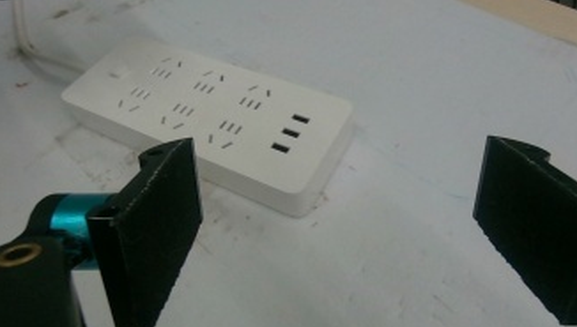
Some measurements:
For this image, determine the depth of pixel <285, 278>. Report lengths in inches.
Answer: Around 9.0 in
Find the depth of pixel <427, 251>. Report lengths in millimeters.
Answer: Around 228 mm
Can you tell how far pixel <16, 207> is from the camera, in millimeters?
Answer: Around 283 mm
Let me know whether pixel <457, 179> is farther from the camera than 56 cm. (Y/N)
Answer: N
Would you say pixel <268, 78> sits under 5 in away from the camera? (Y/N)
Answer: N
